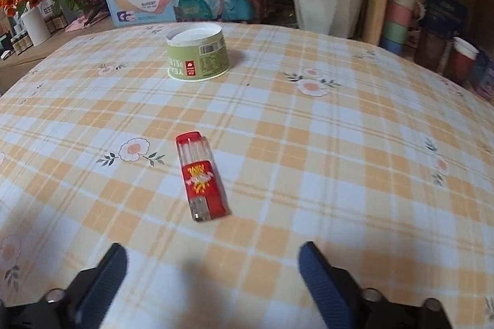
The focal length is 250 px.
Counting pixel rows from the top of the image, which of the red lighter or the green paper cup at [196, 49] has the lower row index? the green paper cup
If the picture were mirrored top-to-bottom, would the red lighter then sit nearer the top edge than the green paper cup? yes
